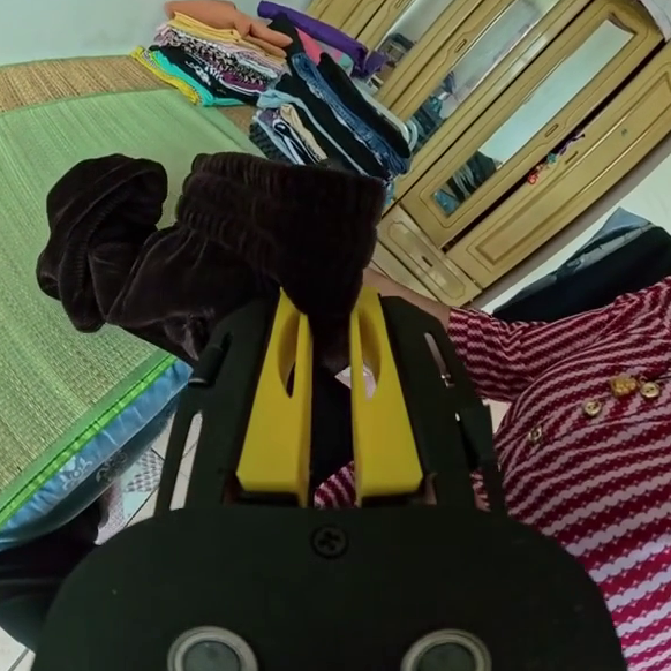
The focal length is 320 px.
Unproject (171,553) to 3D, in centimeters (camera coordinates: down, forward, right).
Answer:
(4.0, 4.7, -2.9)

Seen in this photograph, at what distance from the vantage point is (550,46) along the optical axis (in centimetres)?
83.2

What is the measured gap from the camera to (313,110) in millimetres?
670

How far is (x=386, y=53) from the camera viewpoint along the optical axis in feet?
3.780

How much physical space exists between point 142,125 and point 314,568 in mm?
893

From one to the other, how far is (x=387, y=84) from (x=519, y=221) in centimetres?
89.0

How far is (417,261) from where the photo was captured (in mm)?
1686

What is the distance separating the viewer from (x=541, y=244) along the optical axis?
1.373 meters

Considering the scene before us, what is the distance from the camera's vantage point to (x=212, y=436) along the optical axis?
0.072 meters

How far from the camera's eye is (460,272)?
162.9 cm

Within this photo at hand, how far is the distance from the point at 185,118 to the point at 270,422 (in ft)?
3.121

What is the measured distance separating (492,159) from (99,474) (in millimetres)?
1675

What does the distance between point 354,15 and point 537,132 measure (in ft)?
3.236

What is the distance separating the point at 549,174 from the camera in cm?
112.9

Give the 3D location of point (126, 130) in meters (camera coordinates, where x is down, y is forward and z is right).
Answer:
(-0.455, 0.553, -0.483)

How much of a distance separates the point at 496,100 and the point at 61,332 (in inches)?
64.99

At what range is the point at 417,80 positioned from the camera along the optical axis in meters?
1.147

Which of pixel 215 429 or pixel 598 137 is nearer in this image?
pixel 215 429

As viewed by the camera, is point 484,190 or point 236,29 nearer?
point 236,29

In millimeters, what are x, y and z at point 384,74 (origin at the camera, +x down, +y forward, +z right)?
(-1215, 1205, 240)

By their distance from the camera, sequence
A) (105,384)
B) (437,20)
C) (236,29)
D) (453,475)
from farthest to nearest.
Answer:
(437,20) → (236,29) → (105,384) → (453,475)

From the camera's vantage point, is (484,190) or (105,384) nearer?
(105,384)

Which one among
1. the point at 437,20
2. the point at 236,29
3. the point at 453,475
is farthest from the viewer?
the point at 437,20
